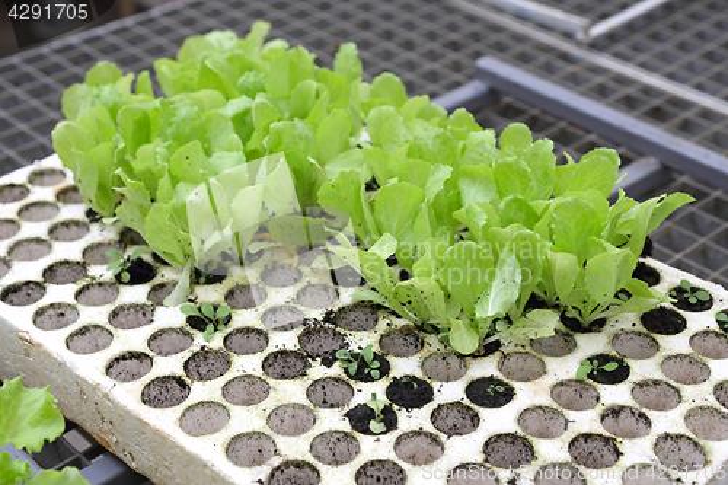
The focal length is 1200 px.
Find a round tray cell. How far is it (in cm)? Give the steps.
Pixel: (369, 415)
Edges: (344, 415), (398, 420)
Size in pixels = √((398 − 344)² + (420 − 415)²) = 54 px
Physical size ≈ 3.0 cm
Depth = focal length × physical size / size in pixels = 1200 × 3.0 / 54 = 66.7 cm
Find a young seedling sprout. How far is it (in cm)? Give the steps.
Pixel: (208, 316)
Edges: (182, 305), (223, 324)
Size in pixels = √((223 − 182)² + (324 − 305)²) = 45 px
Physical size ≈ 2.8 cm
Depth = focal length × physical size / size in pixels = 1200 × 2.8 / 45 = 74.7 cm
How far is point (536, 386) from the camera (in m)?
0.684
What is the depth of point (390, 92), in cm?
86.6
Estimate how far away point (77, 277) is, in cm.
78.4
